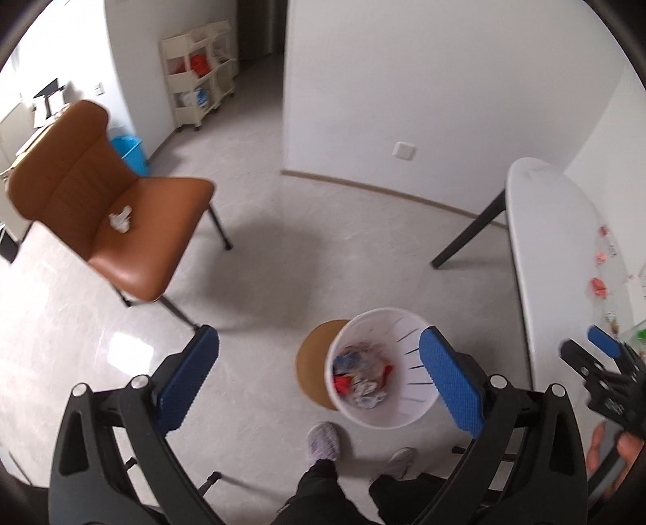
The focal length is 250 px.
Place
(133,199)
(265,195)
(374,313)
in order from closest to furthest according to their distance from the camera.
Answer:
(374,313)
(133,199)
(265,195)

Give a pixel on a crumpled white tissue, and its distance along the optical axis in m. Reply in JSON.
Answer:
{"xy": [120, 219], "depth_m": 0.611}

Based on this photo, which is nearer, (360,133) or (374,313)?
(374,313)

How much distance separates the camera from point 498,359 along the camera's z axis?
0.964 metres

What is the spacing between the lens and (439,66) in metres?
0.697

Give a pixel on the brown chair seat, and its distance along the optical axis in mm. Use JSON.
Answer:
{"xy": [154, 226], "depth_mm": 635}

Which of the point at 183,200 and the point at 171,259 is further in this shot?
the point at 183,200

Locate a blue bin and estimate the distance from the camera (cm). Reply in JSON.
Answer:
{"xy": [129, 152], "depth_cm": 105.2}

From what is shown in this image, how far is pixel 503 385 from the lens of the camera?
0.202ft

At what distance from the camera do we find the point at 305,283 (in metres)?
1.098

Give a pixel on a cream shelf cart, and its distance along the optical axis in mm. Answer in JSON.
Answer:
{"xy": [198, 77], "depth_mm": 1309}

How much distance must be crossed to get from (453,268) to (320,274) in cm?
72.6

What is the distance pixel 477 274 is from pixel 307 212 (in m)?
1.010

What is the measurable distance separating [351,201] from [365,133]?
1.309 feet

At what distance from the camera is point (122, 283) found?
1.824ft

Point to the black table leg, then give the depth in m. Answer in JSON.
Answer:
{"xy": [468, 230], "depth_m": 0.891}

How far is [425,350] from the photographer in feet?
0.338

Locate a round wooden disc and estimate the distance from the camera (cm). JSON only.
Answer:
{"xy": [313, 364], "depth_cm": 68.7}

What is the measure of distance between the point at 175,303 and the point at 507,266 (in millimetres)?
1877

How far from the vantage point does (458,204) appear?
53.96 inches

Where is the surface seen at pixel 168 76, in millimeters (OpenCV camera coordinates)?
(-1096, -1362, 1176)

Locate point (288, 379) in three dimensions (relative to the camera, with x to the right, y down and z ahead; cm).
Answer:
(-11.8, 45.4, 89.3)

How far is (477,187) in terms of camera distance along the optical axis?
1.210m
